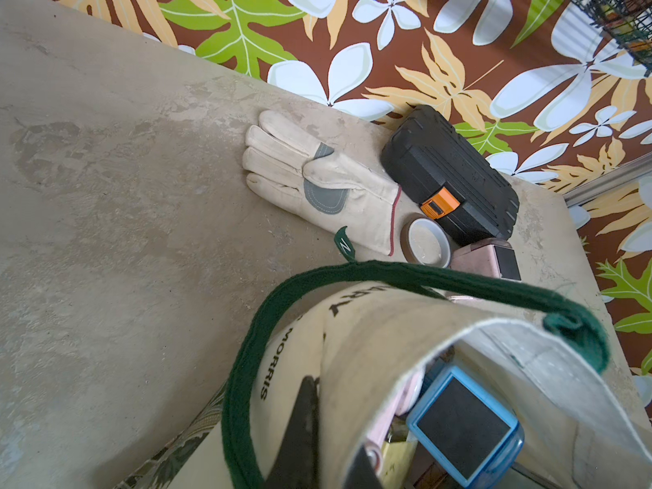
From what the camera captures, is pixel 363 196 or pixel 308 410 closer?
pixel 308 410

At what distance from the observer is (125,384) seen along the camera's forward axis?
0.776 feet

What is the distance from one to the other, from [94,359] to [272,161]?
10.67 inches

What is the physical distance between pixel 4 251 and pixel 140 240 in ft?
0.332

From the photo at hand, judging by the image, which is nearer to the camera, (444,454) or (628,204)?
(444,454)

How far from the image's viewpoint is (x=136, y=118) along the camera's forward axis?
0.321m

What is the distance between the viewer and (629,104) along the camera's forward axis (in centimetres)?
50.7

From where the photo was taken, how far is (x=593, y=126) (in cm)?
55.2

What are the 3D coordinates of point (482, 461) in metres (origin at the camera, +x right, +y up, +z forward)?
(0.100, -0.130, 0.178)

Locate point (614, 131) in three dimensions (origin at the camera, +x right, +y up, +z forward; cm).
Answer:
(58.5, 21.6, 56.5)

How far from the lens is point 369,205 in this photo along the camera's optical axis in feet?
1.375

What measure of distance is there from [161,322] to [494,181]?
1.735 feet

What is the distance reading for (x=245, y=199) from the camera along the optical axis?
1.132ft

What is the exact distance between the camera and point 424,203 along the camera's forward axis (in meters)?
0.455

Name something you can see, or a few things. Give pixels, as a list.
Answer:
- tote bag (374, 338)

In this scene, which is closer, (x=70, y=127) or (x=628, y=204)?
(x=70, y=127)

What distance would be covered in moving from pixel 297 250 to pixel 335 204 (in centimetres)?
8.9

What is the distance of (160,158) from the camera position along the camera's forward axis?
31.7 centimetres
